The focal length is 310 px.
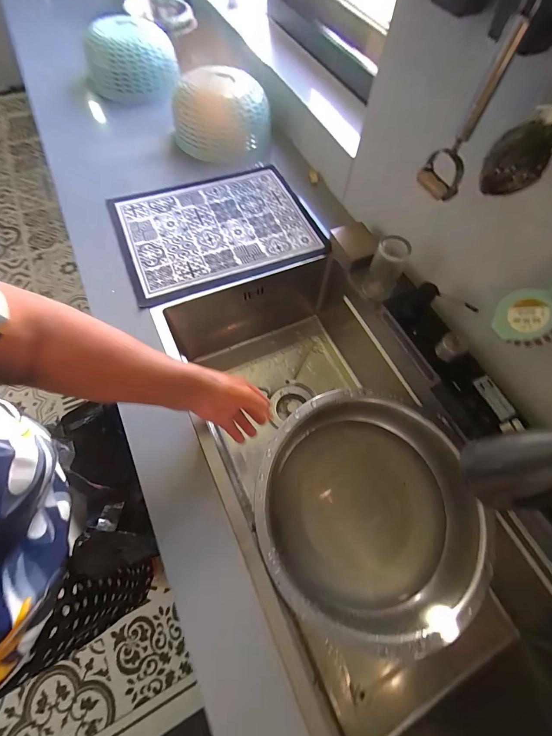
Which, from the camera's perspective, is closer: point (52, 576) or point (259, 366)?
point (52, 576)

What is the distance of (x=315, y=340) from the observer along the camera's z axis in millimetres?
775

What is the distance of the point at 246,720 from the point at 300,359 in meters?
0.58

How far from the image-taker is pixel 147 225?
0.65 metres

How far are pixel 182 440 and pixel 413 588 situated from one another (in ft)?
1.32

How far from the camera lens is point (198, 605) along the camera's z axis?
378 millimetres

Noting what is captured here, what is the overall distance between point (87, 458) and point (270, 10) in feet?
4.04

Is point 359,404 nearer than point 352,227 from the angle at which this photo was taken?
Yes

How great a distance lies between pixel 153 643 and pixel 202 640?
85.5 cm

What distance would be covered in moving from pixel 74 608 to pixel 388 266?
29.47 inches

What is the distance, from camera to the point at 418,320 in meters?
0.54

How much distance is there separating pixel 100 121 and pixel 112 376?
8.231 feet

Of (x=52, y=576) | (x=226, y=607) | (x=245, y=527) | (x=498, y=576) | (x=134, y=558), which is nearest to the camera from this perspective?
(x=52, y=576)

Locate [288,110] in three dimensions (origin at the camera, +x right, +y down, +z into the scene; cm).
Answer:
(3.3, -64.5, 78.0)

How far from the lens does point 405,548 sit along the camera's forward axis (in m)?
0.48

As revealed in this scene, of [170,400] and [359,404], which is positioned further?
[359,404]

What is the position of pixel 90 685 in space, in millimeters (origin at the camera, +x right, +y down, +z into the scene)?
(-531, 914, 917)

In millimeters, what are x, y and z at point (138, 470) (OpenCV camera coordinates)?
(-192, 143, 446)

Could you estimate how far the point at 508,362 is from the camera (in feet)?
1.83

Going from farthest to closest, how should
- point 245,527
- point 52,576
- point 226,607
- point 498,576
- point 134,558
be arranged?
point 498,576 > point 134,558 > point 245,527 > point 226,607 > point 52,576

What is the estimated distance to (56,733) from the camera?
876 mm

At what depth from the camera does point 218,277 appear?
1.947 feet

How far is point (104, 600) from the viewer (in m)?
0.61
